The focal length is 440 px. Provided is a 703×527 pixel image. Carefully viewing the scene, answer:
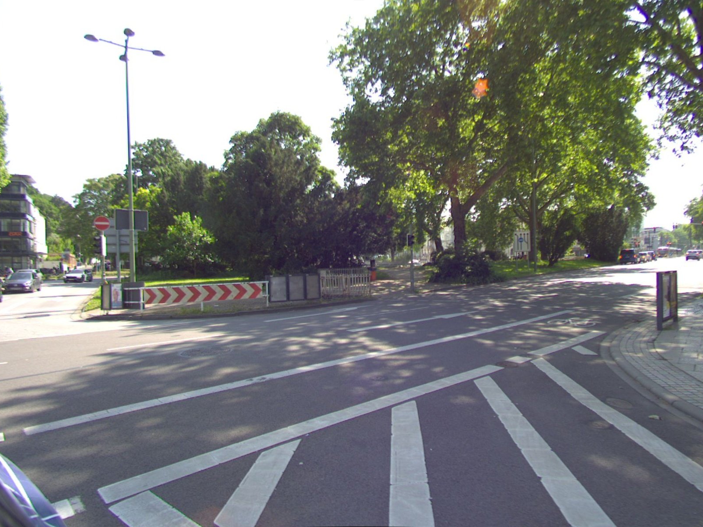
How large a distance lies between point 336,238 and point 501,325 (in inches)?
744

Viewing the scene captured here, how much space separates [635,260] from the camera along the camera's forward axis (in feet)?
179

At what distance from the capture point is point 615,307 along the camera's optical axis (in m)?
12.2

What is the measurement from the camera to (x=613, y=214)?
191ft

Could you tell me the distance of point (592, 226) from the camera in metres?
59.0

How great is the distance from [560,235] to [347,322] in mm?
35957

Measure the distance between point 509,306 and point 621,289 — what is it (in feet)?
26.3

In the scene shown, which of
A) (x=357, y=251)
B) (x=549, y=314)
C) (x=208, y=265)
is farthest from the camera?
(x=208, y=265)

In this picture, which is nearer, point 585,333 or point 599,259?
point 585,333

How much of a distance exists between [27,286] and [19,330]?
23.5 m

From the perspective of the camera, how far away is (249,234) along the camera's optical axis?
2541cm

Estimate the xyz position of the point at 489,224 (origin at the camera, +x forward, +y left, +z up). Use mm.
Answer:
(65317, -20690, 5766)

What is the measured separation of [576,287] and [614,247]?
47696 mm

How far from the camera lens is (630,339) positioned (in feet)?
25.2

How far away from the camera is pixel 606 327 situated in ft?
29.6

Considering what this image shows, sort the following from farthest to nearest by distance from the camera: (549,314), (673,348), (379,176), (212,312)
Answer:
1. (379,176)
2. (212,312)
3. (549,314)
4. (673,348)

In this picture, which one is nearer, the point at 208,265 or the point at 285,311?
the point at 285,311

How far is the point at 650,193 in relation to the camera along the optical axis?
41334mm

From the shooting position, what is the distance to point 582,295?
51.3 ft

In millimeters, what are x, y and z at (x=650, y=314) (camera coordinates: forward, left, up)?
(10632, -7373, -1226)

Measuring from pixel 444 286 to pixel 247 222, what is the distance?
39.7 ft

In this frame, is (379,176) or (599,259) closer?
(379,176)

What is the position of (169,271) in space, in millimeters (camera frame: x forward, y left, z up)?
(42031, 17292, -721)
